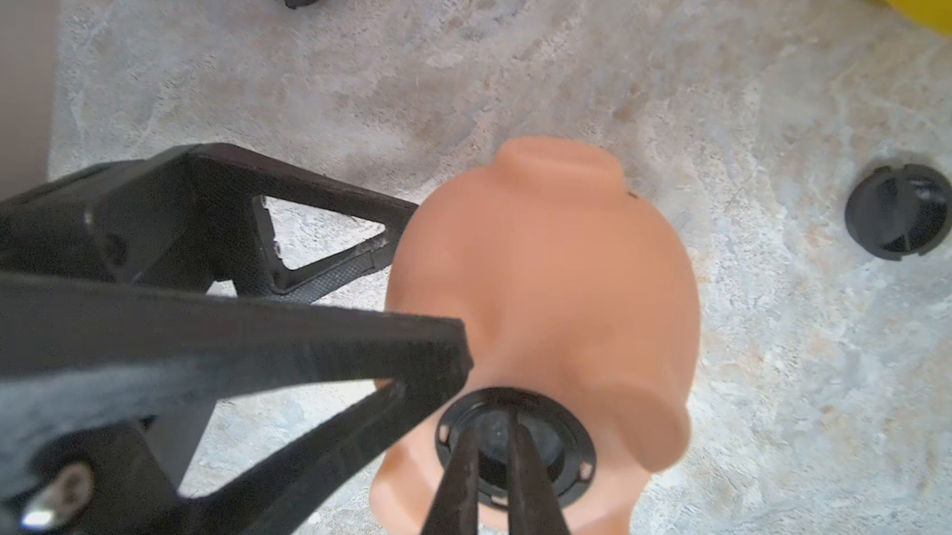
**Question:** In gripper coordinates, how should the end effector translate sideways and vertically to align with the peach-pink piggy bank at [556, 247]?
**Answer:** right by 1.5 centimeters, up by 3.9 centimeters

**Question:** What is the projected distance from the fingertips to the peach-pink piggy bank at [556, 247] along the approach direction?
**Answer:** 2.2 centimeters

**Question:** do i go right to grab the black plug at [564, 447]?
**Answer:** yep

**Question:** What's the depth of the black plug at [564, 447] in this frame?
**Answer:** 9.7 centimeters

